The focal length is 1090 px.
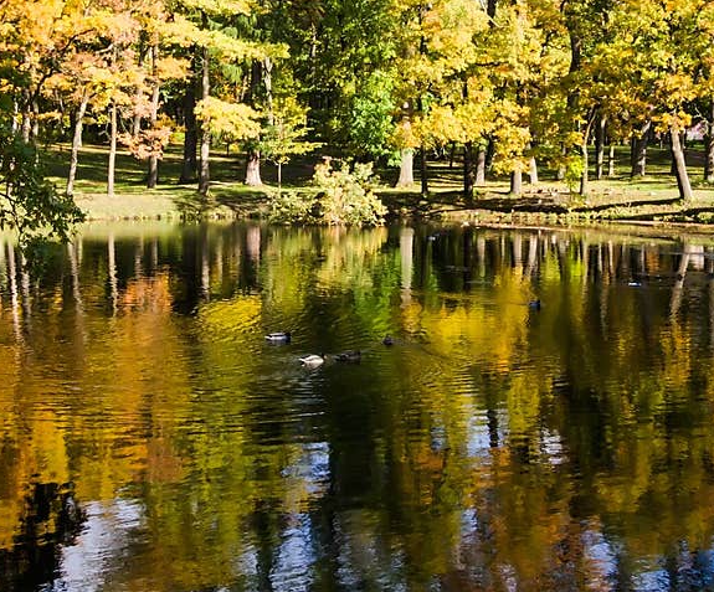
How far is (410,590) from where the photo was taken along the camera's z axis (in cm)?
1020

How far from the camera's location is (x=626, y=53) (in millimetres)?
47050

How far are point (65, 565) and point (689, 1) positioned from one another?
42247 millimetres

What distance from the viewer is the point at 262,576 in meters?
10.5

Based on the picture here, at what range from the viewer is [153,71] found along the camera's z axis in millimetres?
52428

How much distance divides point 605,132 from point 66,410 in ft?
168

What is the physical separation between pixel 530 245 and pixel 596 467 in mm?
27126

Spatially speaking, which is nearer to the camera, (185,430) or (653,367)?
(185,430)

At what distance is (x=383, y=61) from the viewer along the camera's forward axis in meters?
53.6

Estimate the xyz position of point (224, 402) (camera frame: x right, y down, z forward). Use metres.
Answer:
(-2.07, 1.66, 17.12)

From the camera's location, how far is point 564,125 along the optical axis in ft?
162

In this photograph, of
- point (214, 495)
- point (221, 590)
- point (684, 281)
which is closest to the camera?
point (221, 590)

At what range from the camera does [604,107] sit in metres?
48.2

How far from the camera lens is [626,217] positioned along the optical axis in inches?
1881

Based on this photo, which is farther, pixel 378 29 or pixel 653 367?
pixel 378 29

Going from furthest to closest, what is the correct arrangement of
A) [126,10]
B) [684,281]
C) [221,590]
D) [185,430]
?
[126,10], [684,281], [185,430], [221,590]

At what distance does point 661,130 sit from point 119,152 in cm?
3749

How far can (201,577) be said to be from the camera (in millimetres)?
10421

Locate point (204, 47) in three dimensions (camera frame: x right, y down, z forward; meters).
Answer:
(-7.77, -12.64, 55.12)

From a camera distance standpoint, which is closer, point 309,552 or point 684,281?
point 309,552

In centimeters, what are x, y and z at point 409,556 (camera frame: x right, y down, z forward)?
(52, 259, 1097)

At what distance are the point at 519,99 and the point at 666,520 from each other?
41.6 metres

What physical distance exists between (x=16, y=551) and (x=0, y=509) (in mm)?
1425
